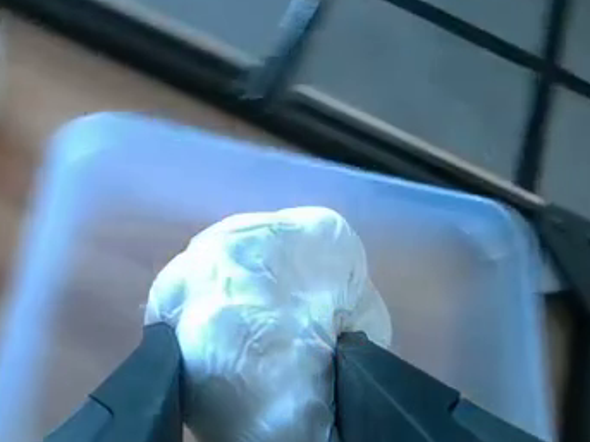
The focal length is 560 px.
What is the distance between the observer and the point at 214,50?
0.297 meters

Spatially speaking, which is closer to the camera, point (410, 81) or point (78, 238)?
point (78, 238)

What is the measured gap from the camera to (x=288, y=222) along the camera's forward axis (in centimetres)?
11.4

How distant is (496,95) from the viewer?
1712mm

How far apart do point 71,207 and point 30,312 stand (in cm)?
5.3

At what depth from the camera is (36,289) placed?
0.226 meters

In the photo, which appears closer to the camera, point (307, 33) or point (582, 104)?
point (307, 33)

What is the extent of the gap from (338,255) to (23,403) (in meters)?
0.161

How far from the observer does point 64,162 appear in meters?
0.190

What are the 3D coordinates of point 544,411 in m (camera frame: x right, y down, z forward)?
(0.090, 0.070, 0.213)

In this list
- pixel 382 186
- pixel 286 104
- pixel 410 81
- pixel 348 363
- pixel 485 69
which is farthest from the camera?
pixel 485 69

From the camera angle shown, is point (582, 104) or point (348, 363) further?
point (582, 104)

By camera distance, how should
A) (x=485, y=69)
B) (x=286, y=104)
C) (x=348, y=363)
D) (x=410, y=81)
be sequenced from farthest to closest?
(x=485, y=69), (x=410, y=81), (x=286, y=104), (x=348, y=363)

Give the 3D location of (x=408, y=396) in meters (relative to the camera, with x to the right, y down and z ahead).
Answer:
(0.015, 0.024, 0.079)

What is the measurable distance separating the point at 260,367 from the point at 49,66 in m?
0.242

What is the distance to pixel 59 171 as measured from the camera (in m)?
0.190

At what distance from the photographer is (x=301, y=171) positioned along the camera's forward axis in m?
0.220

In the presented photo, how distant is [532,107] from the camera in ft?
5.697

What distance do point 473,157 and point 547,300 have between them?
4.371 feet

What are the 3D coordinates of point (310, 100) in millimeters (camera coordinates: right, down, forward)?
(7, -60, 291)

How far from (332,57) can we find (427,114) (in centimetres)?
29.8

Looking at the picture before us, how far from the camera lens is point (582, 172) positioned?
167.8cm

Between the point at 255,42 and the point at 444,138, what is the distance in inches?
22.06
